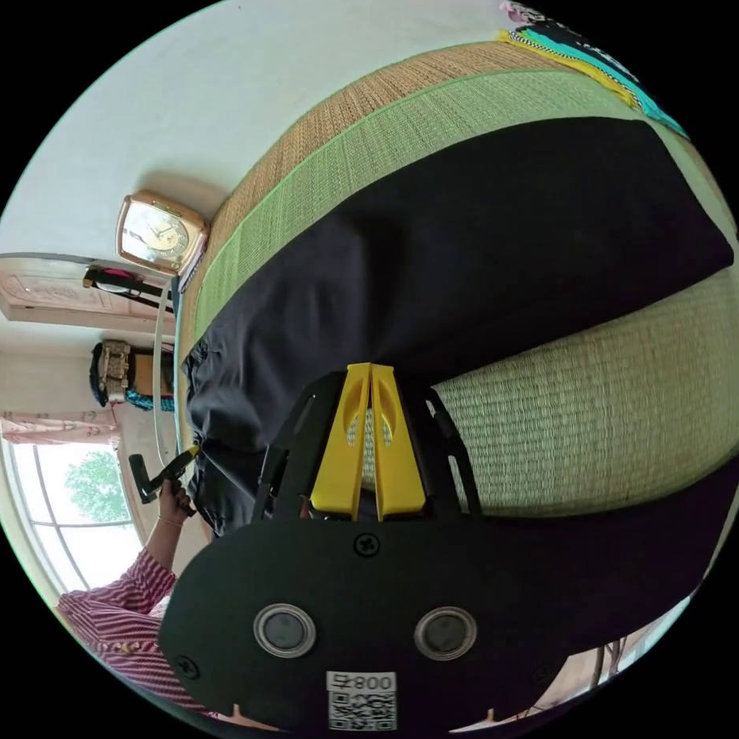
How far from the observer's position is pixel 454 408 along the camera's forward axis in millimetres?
172

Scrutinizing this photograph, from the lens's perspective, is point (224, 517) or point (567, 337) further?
point (224, 517)

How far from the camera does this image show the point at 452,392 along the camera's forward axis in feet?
0.572

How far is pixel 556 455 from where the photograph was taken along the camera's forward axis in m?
0.123

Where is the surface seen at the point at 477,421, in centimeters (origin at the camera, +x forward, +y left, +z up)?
(16.2, -8.6, -4.1)

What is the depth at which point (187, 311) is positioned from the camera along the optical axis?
689 mm

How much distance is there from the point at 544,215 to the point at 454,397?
6.49 inches

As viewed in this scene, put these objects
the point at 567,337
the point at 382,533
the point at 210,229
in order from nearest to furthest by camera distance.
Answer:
the point at 382,533 → the point at 567,337 → the point at 210,229

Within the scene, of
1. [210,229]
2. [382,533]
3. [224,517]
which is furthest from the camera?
[210,229]

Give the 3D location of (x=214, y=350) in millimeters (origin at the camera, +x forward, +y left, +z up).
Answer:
(412, 332, 41)

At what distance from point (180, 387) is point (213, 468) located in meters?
0.527

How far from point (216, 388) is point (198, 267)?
1.976 ft

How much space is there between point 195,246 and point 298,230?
0.690 meters

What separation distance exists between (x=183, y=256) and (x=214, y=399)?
0.774 metres

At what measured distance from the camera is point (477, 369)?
16.1 centimetres

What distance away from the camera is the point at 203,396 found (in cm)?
40.8

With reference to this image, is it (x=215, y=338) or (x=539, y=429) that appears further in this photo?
(x=215, y=338)

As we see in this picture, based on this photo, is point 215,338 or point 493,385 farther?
point 215,338

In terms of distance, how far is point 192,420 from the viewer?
44.9cm

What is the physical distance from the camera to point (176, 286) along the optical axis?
2.528ft

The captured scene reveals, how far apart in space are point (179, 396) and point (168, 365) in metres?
1.643

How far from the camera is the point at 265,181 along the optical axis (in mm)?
387

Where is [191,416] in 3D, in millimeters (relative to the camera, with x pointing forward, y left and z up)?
(452, 451, -118)
